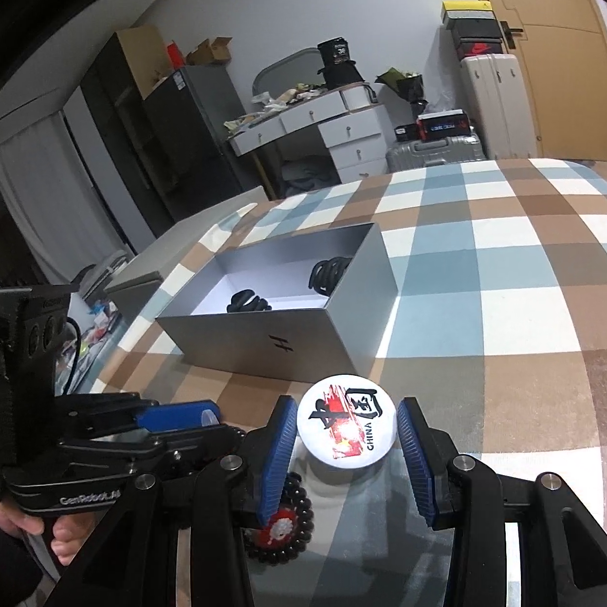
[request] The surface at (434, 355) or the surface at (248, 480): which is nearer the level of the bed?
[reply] The surface at (434, 355)
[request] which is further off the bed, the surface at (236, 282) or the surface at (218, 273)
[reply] The surface at (218, 273)
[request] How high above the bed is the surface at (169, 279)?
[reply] 2.1 cm
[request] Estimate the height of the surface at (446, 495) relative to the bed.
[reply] 6.1 cm
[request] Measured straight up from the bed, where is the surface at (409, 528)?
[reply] 0.0 cm
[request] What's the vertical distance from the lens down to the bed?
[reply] 14.3 cm
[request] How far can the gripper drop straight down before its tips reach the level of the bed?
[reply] 3.6 cm
